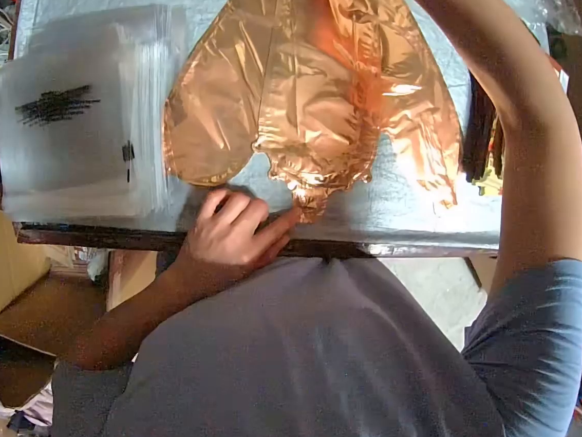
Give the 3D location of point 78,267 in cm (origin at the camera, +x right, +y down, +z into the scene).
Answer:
(-70.5, 16.8, 87.3)

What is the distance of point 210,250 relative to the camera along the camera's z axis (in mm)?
316

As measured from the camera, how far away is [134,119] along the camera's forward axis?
11.93 inches

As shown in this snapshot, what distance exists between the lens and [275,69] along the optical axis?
33.6 cm

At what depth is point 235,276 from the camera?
0.33 m

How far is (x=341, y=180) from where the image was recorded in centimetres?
37.9

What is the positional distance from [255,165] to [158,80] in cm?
15.1

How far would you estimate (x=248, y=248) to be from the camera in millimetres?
323

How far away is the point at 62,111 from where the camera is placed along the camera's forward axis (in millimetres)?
284

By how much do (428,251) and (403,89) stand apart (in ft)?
0.72

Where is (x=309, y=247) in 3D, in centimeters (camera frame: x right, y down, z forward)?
(2.3, 3.5, 38.6)

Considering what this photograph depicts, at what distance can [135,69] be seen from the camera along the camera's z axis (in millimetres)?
292

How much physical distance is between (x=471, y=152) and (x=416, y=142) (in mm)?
99

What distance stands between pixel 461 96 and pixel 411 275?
1155 millimetres

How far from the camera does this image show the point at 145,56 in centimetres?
29.4

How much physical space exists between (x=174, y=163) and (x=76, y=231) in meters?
0.16

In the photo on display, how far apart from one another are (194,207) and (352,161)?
0.20 meters

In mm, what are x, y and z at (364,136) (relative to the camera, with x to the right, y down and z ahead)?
(92, -100, 374)
